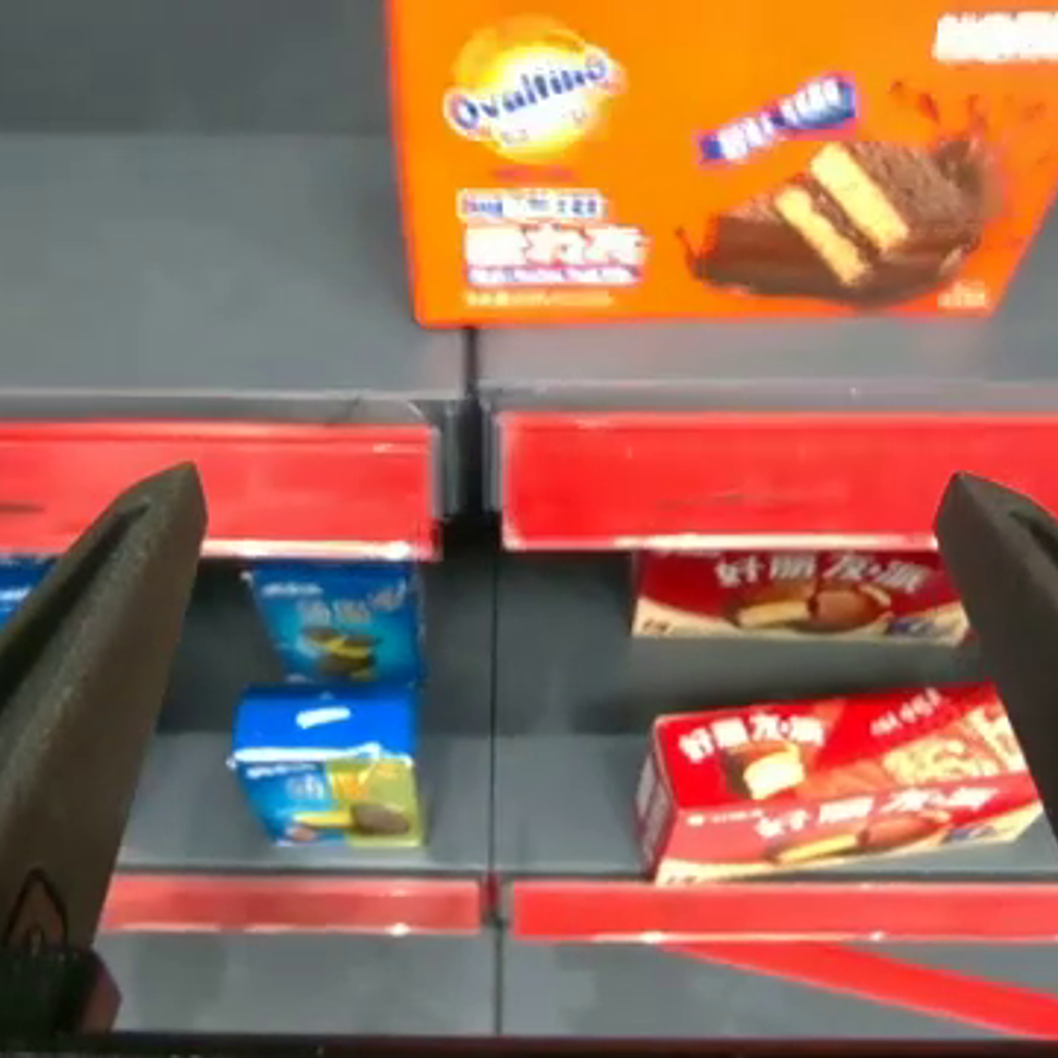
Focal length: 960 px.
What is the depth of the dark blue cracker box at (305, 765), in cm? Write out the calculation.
Actual size ≈ 9.4 cm
Edge pixels: (230, 765), (412, 765)
Size in the image = 412 - 230 = 182 px
Depth = focal length * actual size / size in the image = 960 * 9.4 / 182 = 49.6 cm
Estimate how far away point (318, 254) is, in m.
0.32
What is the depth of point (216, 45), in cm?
41.0
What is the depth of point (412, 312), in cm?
30.3
